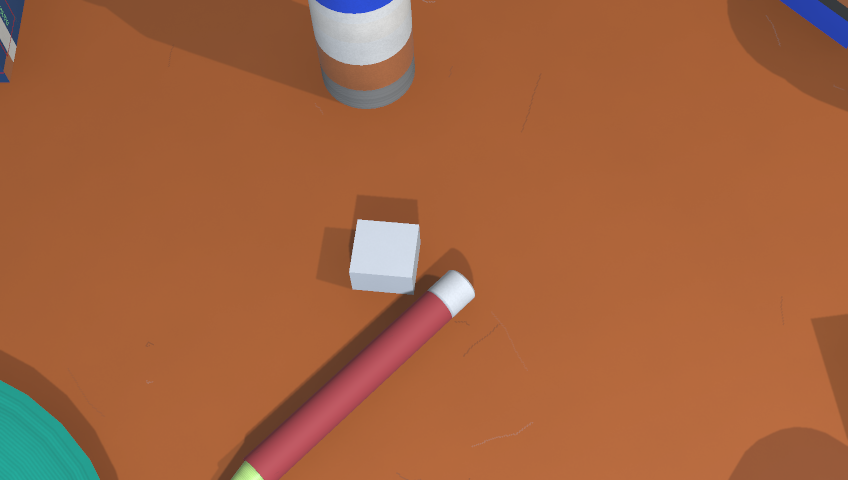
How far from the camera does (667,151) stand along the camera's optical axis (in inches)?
21.86

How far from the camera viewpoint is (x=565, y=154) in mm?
556

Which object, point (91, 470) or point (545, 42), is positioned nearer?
point (91, 470)

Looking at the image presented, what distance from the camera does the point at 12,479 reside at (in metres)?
0.482

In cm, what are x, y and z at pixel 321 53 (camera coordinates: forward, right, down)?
(55.1, -4.6, -8.5)

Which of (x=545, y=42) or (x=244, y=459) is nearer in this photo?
(x=244, y=459)

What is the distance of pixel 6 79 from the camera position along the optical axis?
0.583 meters

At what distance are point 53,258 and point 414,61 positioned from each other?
18.9cm

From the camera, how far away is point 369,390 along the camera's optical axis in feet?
1.624

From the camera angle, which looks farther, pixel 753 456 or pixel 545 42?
pixel 545 42

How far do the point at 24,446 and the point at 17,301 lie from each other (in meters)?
0.074

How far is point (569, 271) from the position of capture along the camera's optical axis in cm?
52.8

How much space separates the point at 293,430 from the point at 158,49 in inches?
8.50

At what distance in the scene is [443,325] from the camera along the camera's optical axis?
0.510 metres

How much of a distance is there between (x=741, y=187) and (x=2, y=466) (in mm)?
336

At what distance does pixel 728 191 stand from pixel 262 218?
8.24 inches

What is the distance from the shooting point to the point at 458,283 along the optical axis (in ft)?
1.673

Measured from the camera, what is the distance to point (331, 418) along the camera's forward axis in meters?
0.487

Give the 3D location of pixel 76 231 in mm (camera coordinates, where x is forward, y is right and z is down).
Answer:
(546, -156, -4)

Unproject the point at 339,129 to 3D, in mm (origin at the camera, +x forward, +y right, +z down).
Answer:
(567, -39, -52)

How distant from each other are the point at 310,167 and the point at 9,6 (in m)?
0.171
